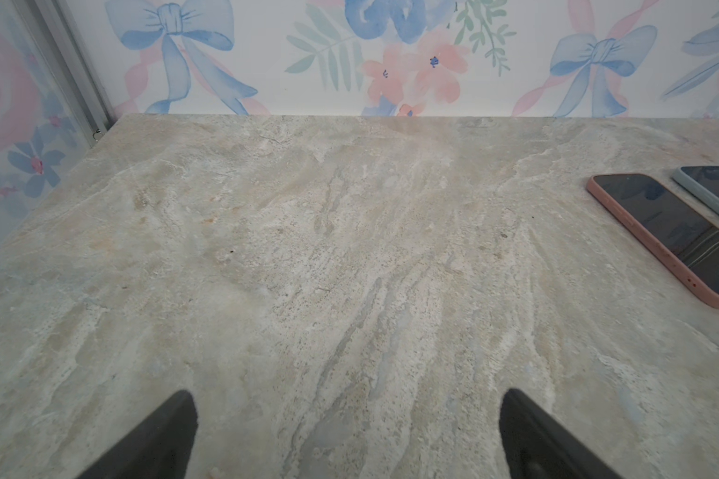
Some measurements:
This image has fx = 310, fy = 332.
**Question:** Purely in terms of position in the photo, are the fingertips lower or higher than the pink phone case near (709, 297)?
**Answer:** lower

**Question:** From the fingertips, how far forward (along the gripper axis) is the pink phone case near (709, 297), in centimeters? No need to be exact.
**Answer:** 12 cm

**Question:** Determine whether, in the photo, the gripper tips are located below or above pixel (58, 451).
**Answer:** above

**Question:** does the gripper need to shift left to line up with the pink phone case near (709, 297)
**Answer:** nope

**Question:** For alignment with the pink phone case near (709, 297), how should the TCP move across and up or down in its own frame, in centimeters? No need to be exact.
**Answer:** right by 27 cm, down by 6 cm

